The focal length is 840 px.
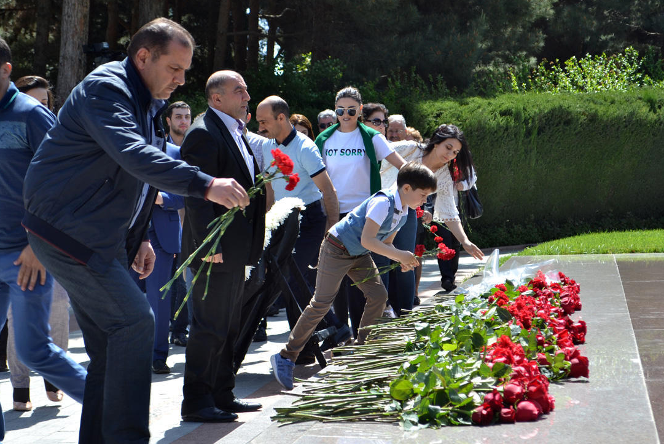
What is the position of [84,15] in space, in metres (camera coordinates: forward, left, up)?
(16.01, 4.72, 3.94)

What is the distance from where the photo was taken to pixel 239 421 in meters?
4.58

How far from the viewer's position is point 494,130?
15.3 m

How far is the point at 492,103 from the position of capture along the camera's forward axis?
1576 centimetres

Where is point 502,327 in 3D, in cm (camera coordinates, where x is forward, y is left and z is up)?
(420, -86, -53)

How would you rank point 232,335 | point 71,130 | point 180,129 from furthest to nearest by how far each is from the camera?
point 180,129, point 232,335, point 71,130

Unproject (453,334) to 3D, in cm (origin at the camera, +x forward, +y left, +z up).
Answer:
(422, -61, -57)

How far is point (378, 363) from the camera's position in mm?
4176

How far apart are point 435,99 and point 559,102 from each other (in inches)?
95.2

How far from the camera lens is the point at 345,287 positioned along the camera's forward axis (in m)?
6.60

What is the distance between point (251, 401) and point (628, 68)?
19276 millimetres

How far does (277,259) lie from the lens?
5.60m

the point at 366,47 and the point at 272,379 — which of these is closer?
the point at 272,379

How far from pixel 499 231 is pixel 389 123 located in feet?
21.2

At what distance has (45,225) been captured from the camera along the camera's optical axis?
3.32m

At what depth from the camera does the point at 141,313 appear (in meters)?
3.43

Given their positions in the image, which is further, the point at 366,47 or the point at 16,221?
the point at 366,47

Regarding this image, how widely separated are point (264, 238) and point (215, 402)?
97 cm

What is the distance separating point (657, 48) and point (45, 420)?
28.3m

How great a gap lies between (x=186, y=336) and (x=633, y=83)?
55.2ft

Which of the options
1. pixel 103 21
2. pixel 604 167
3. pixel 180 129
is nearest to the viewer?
pixel 180 129

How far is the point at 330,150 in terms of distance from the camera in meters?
7.00
